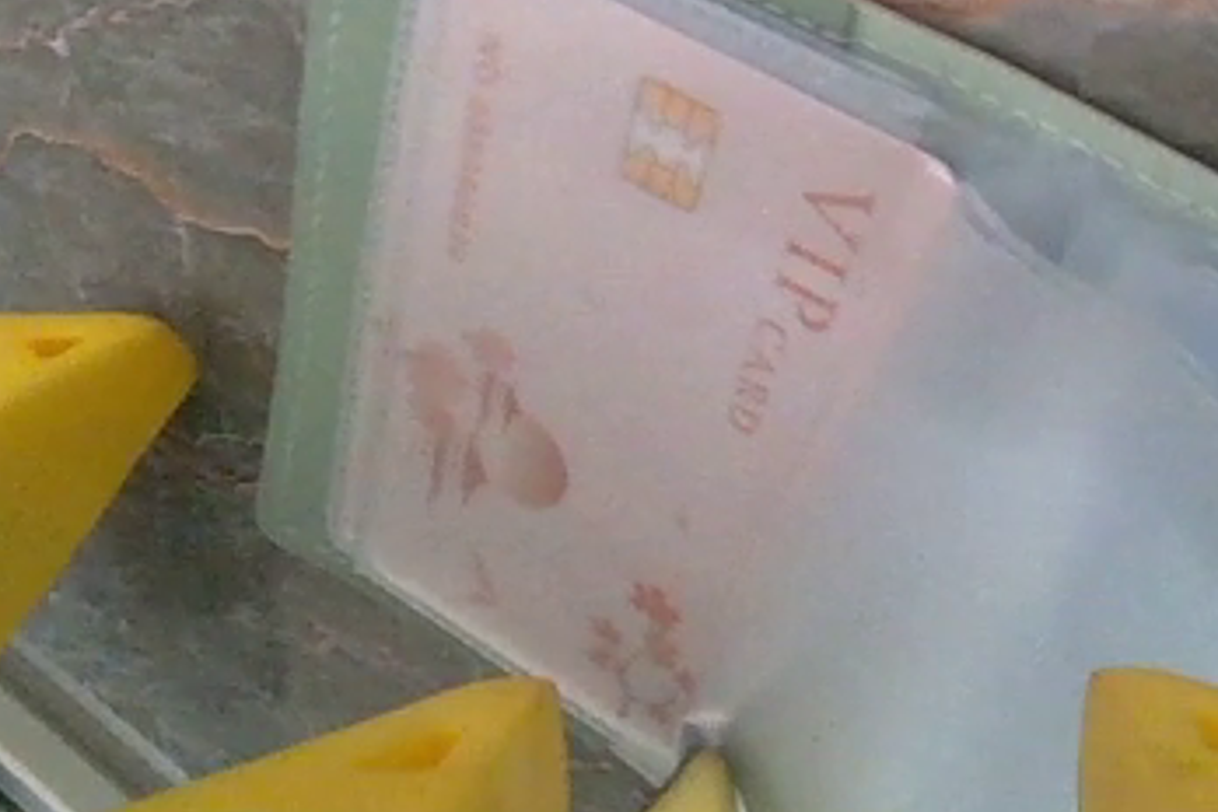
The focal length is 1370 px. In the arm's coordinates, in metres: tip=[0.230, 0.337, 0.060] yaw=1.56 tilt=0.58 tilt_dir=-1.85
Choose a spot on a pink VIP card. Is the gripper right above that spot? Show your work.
Pink VIP card: at (652, 260)
Going straight down, the gripper lands at: (1034, 501)
Offset right in the picture ~ -0.039 m
Offset up in the picture ~ 0.018 m
Picture right, in the arm's axes = (cos(yaw), sin(yaw)) = (cos(1.56), sin(1.56)) = (0.011, 1.000)
Picture up, in the arm's axes = (-sin(yaw), cos(yaw)) = (-1.000, 0.011)
Move = offset right * picture right + offset up * picture up = -0.039 * (0.011, 1.000) + 0.018 * (-1.000, 0.011) = (-0.018, -0.039) m
New position = tip + move = (0.230, 0.337) + (-0.018, -0.039) = (0.212, 0.298) m
Distance to move = sqrt((-0.018)**2 + (-0.039)**2) = 0.043 m
Lined up (within 0.02 m)? 0.043 >= 0.02, so no
